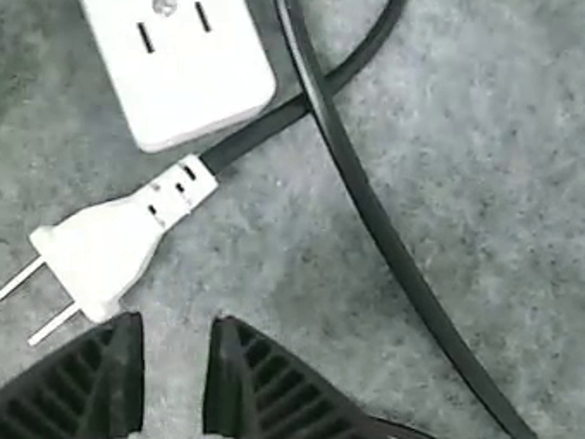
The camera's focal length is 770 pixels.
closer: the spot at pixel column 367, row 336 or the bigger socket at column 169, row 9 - The bigger socket at column 169, row 9
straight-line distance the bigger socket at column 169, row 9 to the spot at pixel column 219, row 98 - 21 mm
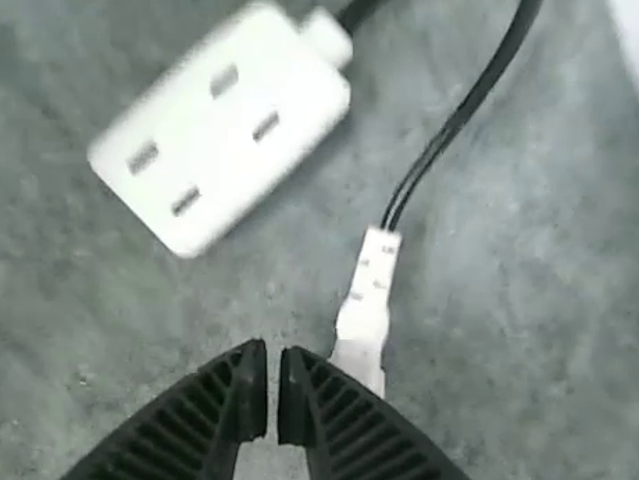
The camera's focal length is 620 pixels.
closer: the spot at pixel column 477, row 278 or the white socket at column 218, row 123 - The white socket at column 218, row 123
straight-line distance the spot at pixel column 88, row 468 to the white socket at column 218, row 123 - 67 mm
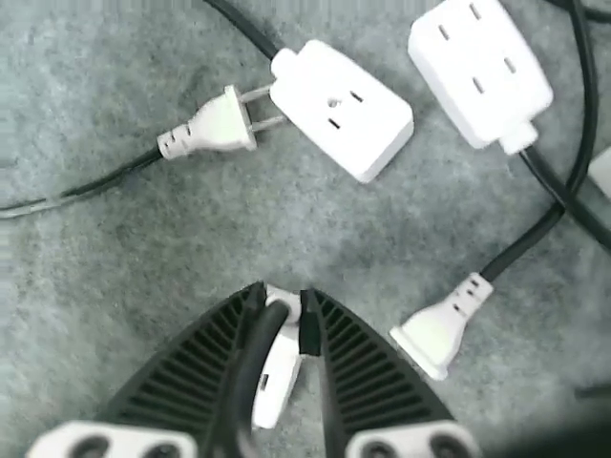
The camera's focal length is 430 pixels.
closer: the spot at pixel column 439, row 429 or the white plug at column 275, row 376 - The spot at pixel column 439, row 429
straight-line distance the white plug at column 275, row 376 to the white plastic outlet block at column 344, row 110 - 104 mm
